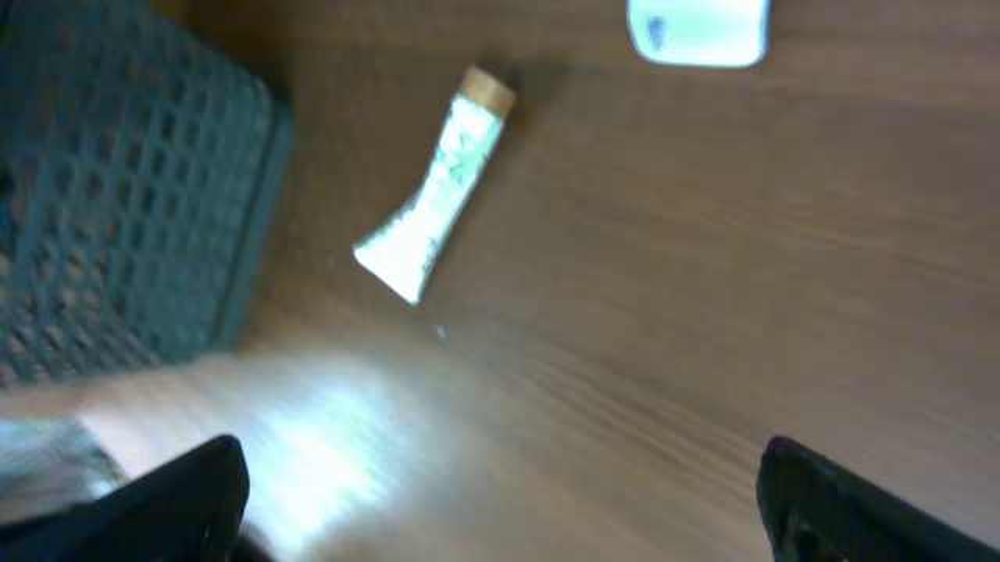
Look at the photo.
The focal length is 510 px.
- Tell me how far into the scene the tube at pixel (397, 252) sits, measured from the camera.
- 462 mm
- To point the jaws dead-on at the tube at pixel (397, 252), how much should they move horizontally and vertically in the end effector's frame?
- 91 mm to the left / 98 mm down
